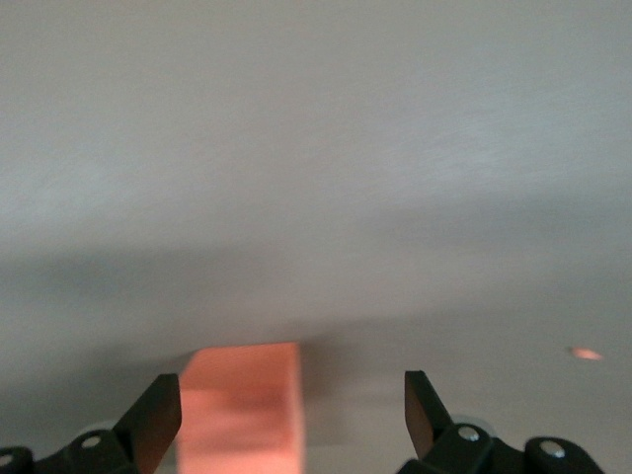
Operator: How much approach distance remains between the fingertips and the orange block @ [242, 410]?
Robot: Something like 1.2 centimetres.
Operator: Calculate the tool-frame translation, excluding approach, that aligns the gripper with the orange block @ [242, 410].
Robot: Move the gripper 2.5 centimetres to the left and 2.2 centimetres down.
